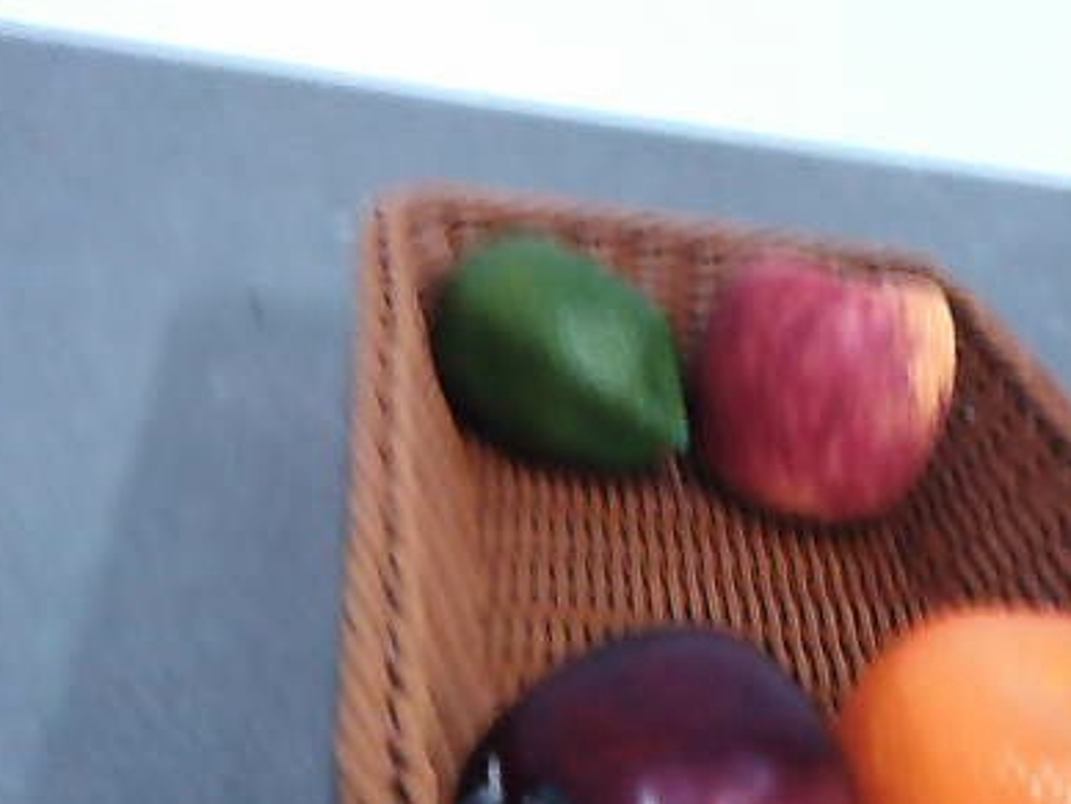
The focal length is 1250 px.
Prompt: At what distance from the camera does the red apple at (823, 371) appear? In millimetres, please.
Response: ~331 millimetres.

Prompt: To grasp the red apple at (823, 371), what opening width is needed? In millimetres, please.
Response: ~69 millimetres.

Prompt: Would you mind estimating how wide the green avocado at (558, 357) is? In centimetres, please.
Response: ~7.4 centimetres.

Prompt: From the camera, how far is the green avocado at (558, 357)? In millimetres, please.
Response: ~343 millimetres.

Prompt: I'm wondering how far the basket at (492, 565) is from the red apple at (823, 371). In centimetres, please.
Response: ~10.1 centimetres.

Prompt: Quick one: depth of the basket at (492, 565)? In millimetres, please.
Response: ~330 millimetres.

